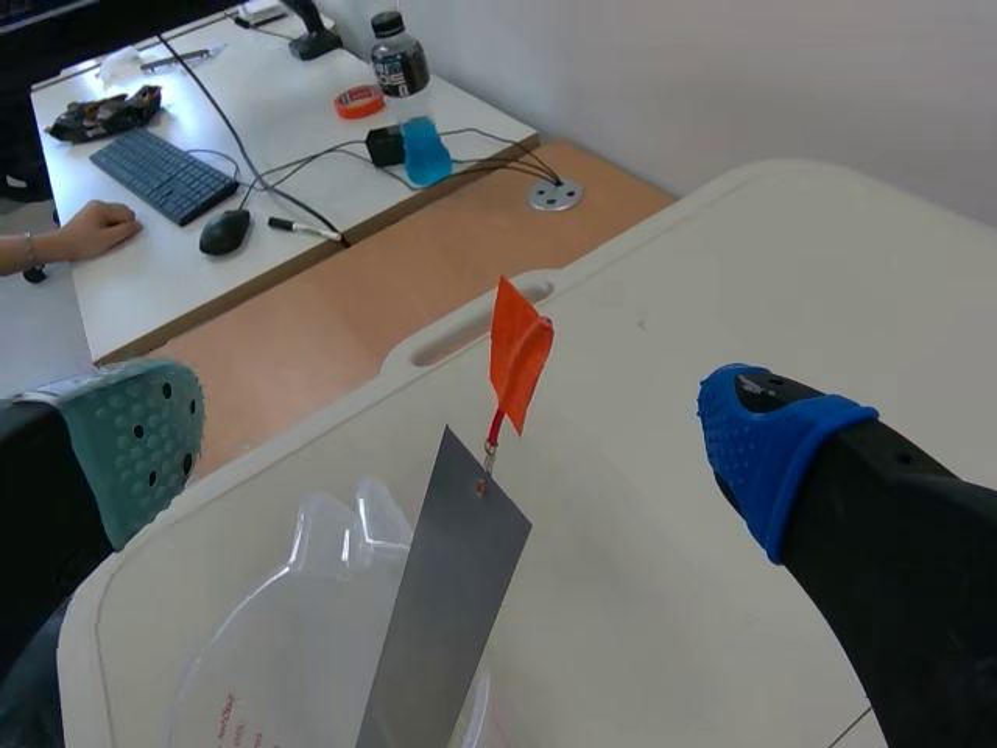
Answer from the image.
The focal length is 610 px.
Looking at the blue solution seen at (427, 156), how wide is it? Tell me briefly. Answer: The estimated width of the blue solution seen at (427, 156) is 5.8 cm.
